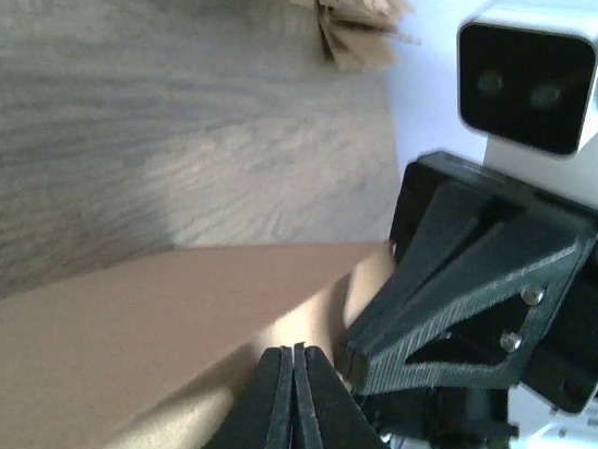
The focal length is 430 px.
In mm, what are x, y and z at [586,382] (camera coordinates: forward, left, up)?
(148, -98, -54)

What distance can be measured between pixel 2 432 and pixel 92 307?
71 millimetres

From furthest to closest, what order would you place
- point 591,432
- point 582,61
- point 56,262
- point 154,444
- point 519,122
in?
point 591,432
point 56,262
point 519,122
point 582,61
point 154,444

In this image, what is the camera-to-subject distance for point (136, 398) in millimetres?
74

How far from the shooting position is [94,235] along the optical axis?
0.206m

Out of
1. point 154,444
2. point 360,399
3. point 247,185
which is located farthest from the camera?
point 360,399

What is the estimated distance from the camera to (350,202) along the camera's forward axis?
1.605 feet

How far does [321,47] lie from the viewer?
0.440 metres

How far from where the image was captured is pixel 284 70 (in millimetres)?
372

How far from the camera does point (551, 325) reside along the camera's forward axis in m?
0.157

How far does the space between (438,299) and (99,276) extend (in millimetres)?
144

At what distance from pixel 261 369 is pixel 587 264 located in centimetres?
12.6

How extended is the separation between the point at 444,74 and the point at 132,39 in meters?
0.526

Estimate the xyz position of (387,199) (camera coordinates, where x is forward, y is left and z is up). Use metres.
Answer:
(0.608, -0.126, 0.036)

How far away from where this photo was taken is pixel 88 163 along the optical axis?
205mm

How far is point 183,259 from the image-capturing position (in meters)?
0.209

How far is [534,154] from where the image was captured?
15.9 cm

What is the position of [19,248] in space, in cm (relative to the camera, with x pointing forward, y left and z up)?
(17.5, 11.7, -1.0)

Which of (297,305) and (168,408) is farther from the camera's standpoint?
(297,305)

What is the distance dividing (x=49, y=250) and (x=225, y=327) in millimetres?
124

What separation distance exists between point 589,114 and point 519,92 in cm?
2.0

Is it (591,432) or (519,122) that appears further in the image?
(591,432)
